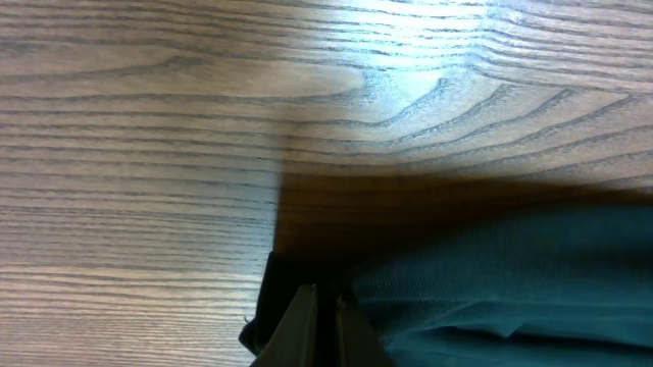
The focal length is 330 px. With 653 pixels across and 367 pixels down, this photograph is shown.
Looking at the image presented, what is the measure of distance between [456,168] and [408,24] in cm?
7.6

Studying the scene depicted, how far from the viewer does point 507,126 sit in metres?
0.166

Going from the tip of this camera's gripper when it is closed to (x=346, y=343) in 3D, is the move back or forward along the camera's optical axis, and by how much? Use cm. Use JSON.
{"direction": "back", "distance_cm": 3.2}

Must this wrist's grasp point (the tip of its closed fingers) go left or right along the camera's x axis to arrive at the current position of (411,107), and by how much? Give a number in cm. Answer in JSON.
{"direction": "right", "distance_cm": 4.1}

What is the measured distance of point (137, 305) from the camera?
0.206m

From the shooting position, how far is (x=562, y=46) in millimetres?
150

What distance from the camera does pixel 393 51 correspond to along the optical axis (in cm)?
14.9

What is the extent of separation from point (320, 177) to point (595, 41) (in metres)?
0.142

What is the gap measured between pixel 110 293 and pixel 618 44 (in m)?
0.301

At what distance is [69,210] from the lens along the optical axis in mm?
176

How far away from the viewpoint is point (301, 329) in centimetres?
6.7

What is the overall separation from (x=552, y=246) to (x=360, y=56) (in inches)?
5.45

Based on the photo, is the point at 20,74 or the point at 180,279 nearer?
the point at 20,74

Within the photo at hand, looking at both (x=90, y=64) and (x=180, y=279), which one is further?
(x=180, y=279)

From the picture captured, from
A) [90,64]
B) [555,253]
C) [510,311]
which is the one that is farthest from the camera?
[510,311]

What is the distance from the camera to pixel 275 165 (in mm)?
170

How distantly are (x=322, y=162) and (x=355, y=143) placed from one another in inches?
0.76

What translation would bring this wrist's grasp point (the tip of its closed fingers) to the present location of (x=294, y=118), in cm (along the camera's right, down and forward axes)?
(-1.5, -6.5, 6.5)

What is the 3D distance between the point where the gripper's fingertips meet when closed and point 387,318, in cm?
10.9

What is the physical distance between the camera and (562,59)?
153mm

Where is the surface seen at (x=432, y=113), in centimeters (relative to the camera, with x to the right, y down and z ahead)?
(5.1, -3.4, 16.1)

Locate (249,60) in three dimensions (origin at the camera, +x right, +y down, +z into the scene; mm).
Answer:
(-35, -55, 148)

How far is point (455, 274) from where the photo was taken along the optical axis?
17.4 cm

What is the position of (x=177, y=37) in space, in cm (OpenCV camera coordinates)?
(-6.5, -6.4, 14.3)

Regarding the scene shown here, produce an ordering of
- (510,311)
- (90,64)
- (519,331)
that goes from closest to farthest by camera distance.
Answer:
1. (90,64)
2. (510,311)
3. (519,331)

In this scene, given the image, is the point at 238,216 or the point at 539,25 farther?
the point at 238,216

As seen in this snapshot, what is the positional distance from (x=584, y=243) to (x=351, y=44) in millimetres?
158
